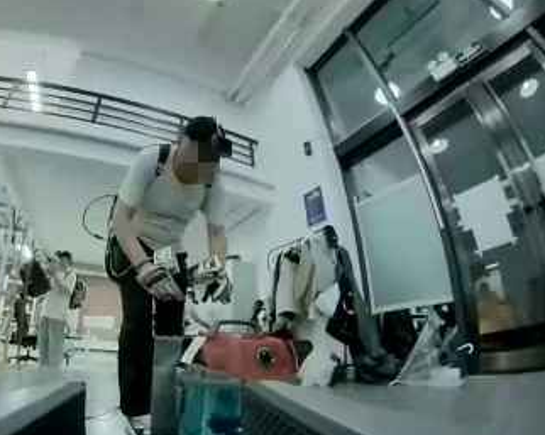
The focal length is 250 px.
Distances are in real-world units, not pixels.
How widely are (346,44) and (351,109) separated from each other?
3.838 feet

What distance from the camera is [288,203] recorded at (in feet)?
12.47

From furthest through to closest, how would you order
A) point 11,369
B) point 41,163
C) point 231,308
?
point 231,308
point 41,163
point 11,369

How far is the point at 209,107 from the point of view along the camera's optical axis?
4.50 m

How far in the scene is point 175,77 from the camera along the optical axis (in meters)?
4.38

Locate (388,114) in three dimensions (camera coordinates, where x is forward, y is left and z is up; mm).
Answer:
(3095, -1386, 1187)

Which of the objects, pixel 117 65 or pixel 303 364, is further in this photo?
pixel 117 65

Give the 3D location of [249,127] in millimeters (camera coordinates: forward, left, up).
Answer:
(4927, 366, 1697)

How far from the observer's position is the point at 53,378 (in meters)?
1.21

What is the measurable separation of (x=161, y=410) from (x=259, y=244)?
11.507 ft

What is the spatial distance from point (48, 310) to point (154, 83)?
405.6 cm

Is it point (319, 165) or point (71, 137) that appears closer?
point (71, 137)

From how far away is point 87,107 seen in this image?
2.92m

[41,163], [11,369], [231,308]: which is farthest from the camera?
[231,308]

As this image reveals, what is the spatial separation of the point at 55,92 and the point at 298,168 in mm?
3668

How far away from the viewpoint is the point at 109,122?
3.04 meters

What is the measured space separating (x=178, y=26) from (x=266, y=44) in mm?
1628

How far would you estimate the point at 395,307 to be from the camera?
2.69 meters

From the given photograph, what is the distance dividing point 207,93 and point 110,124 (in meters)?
2.16

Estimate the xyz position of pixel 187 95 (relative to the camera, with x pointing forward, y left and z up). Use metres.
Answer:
(4.305, 1.369, 2.224)

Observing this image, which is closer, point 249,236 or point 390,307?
point 390,307

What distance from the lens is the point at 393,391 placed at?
5.658 ft

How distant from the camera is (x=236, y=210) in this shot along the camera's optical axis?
13.987 ft
